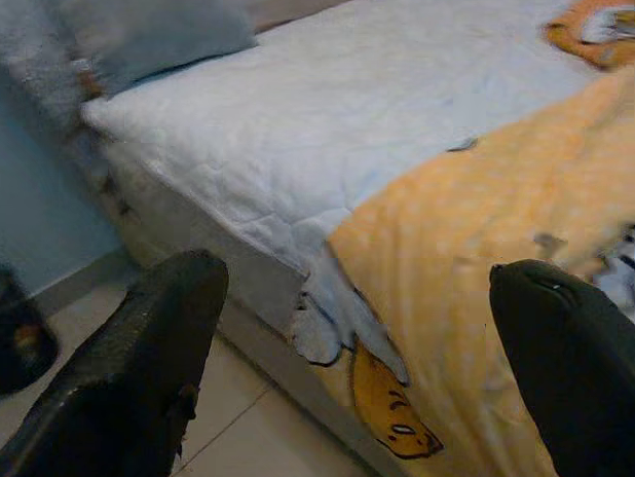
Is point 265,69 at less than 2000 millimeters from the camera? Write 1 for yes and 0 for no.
1
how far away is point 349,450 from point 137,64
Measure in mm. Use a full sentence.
Measured point to point, point 137,64 and point 349,450 are 950 millimeters apart.
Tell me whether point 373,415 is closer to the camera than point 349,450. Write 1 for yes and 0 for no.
1
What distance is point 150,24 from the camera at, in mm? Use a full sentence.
The camera is separated from point 150,24 by 928 millimeters.
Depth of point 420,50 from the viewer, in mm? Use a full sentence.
The depth of point 420,50 is 838 millimeters.
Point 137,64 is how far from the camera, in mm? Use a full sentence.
From the look of it, point 137,64 is 957 millimeters from the camera.
